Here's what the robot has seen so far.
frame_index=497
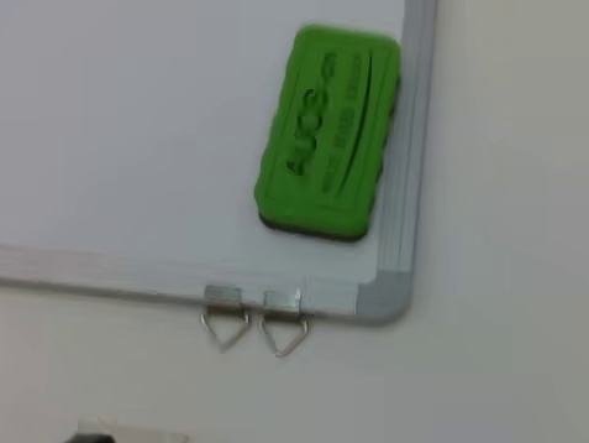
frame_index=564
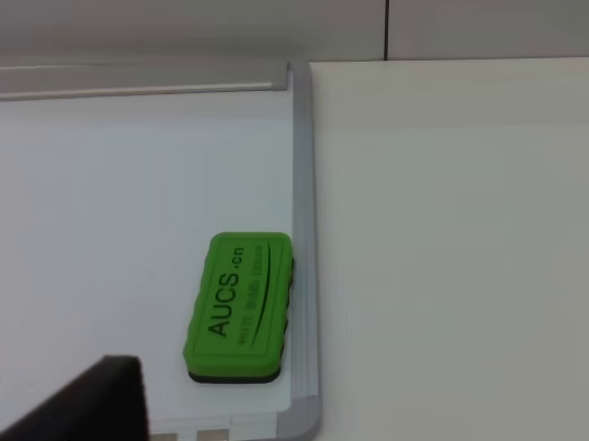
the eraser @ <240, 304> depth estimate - 44.3 cm
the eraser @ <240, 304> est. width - 6.0 cm
